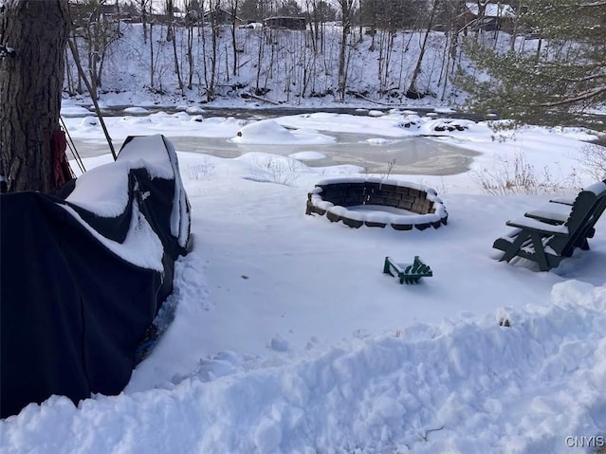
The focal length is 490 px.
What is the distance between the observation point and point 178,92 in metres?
33.8

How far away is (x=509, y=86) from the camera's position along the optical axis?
8207mm

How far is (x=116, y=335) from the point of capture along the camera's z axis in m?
2.70

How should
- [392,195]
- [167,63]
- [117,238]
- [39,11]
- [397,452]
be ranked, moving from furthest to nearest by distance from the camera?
[167,63] > [392,195] > [39,11] > [117,238] > [397,452]

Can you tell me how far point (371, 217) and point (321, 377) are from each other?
3618mm

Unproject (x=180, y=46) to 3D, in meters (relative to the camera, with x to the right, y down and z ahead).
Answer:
(-9.37, -13.80, 37.16)

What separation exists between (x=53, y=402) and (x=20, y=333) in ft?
1.15

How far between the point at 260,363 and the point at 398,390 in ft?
2.79

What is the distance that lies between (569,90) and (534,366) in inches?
269

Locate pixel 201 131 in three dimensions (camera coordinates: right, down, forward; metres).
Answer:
(-4.33, -4.09, 20.72)

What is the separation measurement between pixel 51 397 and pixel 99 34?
27668 millimetres

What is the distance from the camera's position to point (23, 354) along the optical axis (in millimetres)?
2116

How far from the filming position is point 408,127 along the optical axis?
23776 millimetres

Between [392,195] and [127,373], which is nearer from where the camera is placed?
[127,373]

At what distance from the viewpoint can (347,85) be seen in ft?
120

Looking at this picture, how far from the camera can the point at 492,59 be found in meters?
8.22

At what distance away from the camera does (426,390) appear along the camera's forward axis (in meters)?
2.75

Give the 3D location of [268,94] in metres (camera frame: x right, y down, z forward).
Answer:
(-2.45, -9.54, 34.85)

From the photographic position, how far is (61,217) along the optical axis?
2.17 m

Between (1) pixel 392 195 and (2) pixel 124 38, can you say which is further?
(2) pixel 124 38

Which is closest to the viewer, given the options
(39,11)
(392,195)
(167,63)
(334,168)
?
(39,11)

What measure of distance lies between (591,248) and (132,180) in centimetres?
508
